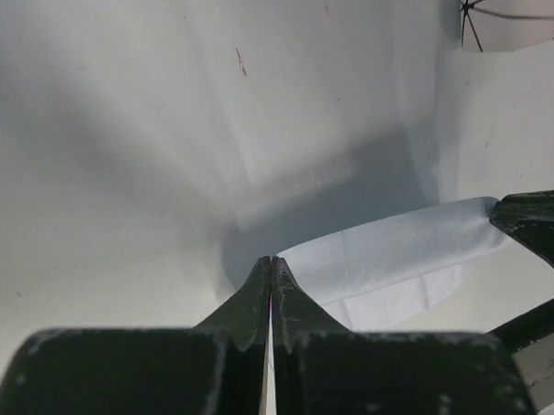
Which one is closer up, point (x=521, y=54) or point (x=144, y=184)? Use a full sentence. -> The nearer to the camera, of point (x=521, y=54) and point (x=144, y=184), is point (x=144, y=184).
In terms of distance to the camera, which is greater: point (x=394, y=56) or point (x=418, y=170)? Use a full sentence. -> Depth comparison of point (x=394, y=56) and point (x=418, y=170): the farther is point (x=418, y=170).
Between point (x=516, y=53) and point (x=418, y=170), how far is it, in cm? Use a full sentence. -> The real-world distance between point (x=418, y=170) and point (x=516, y=53) is approximately 7.5 cm.
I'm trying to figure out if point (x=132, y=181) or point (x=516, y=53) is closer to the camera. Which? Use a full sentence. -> Of the two, point (x=132, y=181) and point (x=516, y=53), the one nearest the camera is point (x=132, y=181).
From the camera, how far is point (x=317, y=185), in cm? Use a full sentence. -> Relative to the camera, point (x=317, y=185) sits at a depth of 17.0 cm.
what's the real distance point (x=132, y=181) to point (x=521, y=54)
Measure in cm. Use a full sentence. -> The straight-line distance between point (x=132, y=181) and point (x=521, y=54) is 19.8 cm.
